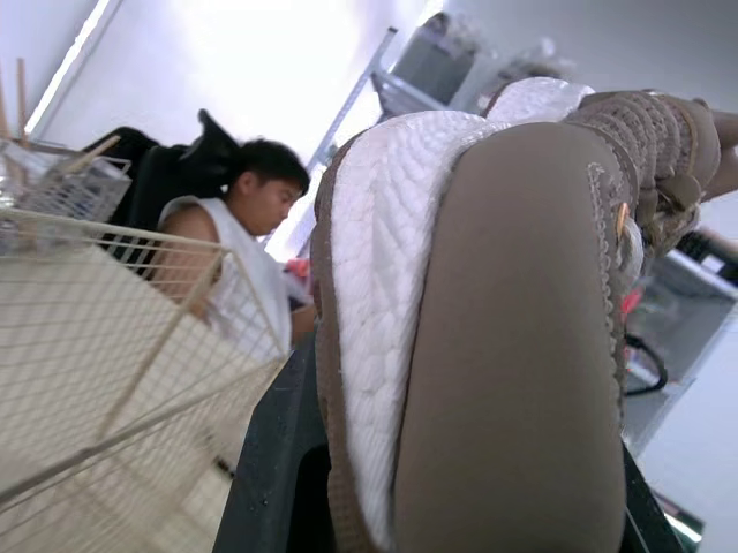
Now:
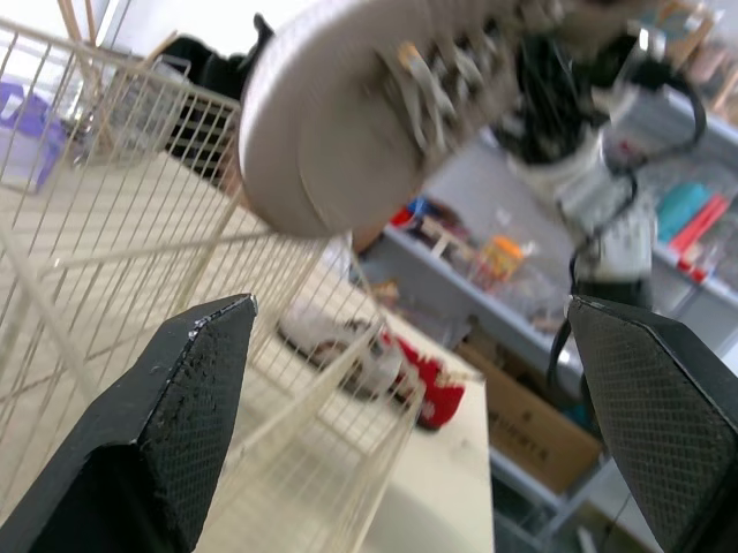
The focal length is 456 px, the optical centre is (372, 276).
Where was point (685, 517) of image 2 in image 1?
on the gripper
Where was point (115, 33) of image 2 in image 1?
[51, 120]
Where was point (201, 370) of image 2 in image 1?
on the gripper
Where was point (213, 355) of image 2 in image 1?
on the gripper
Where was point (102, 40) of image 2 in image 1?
[34, 126]
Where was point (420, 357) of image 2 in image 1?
hidden
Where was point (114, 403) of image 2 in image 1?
on the gripper
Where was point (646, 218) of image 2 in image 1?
hidden
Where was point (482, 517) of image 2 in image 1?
out of view
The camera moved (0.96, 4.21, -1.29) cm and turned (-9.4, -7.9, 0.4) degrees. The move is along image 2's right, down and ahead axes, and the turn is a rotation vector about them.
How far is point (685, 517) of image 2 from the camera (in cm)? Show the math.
In image 1: it moves with the camera, so can't triangulate
Depth by eye ≈ 6.4 cm
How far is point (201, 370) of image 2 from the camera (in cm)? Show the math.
In image 1: it moves with the camera, so can't triangulate
Depth by eye ≈ 7.1 cm
